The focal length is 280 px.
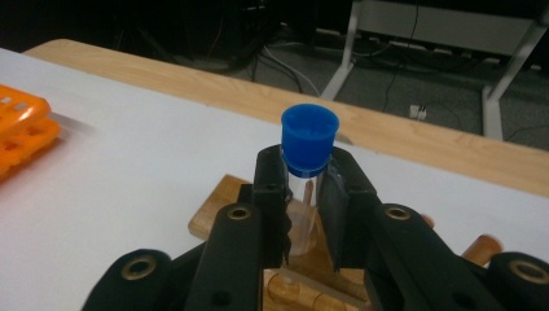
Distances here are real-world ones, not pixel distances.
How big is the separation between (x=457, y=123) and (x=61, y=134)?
1.496 m

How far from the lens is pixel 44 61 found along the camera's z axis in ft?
1.371

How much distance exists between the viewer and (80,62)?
0.458 m

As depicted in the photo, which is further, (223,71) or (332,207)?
(223,71)

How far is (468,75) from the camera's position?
1.612 metres

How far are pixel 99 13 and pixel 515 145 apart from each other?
1.590 metres

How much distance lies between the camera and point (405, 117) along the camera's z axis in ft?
4.418

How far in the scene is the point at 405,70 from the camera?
5.447 feet

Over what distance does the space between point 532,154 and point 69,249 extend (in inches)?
18.08

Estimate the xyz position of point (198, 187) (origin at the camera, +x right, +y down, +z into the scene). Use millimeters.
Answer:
(-67, 29, 252)

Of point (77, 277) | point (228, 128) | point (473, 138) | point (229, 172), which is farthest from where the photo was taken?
point (473, 138)

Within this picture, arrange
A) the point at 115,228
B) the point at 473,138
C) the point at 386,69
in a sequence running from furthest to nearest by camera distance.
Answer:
1. the point at 386,69
2. the point at 473,138
3. the point at 115,228

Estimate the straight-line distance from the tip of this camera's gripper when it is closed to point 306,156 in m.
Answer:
0.037

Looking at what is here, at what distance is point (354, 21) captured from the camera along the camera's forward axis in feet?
4.670

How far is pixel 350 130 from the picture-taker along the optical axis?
34.0 centimetres

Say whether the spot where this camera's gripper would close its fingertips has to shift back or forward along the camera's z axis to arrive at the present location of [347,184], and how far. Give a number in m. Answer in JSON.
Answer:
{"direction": "back", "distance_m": 0.037}

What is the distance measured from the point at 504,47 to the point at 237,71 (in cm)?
132.6

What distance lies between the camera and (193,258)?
0.215 feet

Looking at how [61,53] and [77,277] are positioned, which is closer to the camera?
[77,277]

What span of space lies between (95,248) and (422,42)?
6.700 ft

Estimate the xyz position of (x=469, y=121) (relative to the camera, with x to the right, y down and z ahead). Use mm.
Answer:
(932, -161, 1331)

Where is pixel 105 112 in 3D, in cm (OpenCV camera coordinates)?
(-19.9, -5.1, 33.0)

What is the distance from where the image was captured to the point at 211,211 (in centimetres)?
13.4

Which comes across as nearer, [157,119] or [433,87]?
[157,119]

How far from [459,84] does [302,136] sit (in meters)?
1.834

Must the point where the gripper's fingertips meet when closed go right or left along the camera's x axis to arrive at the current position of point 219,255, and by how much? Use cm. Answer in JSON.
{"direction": "left", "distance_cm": 2.0}

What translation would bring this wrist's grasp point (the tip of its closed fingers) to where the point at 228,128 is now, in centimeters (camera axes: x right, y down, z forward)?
(-5.9, -3.5, 19.7)
